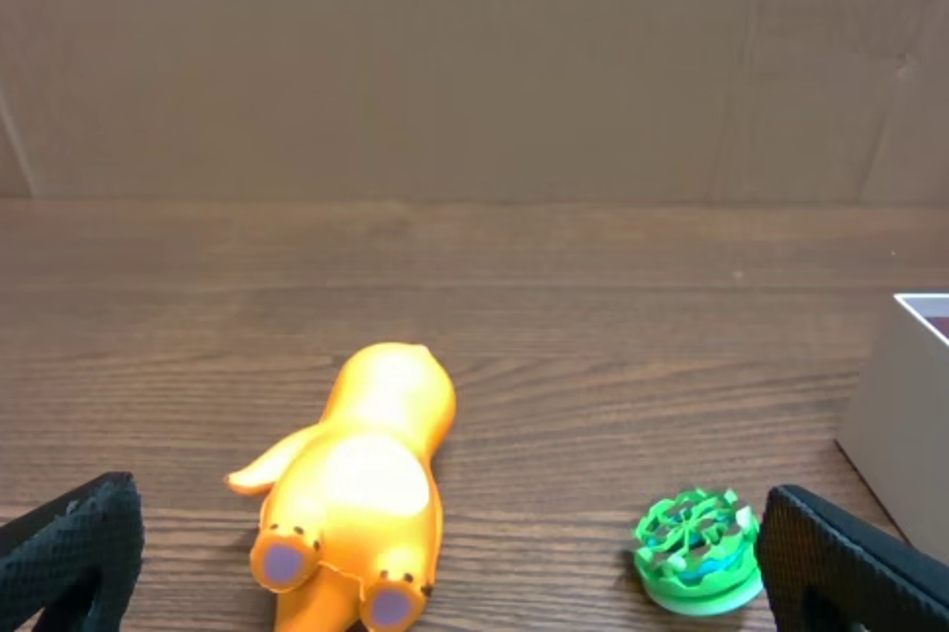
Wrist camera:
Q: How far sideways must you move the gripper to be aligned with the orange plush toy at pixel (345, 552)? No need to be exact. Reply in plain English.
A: The horizontal offset in the image from the tool tip to the orange plush toy at pixel (345, 552) is 4 cm left.
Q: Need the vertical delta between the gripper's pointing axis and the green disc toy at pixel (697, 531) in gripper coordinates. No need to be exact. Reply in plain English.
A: Viewed through the wrist-mounted camera, the green disc toy at pixel (697, 531) is displaced vertically from the gripper's boresight by 12 cm down.
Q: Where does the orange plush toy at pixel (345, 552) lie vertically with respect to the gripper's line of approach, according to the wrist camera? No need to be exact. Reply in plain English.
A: The gripper's vertical error to the orange plush toy at pixel (345, 552), expressed in its own frame, is 10 cm down.
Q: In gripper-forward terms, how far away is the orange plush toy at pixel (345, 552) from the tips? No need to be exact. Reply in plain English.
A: The axial distance from the jaws to the orange plush toy at pixel (345, 552) is 8 cm.
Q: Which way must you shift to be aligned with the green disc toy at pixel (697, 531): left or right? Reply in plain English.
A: Measured against the claw, the green disc toy at pixel (697, 531) lies right.
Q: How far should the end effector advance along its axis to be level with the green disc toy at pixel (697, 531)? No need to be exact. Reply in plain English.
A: The green disc toy at pixel (697, 531) lies ahead of the gripper tips, along the gripper axis, by 11 cm.
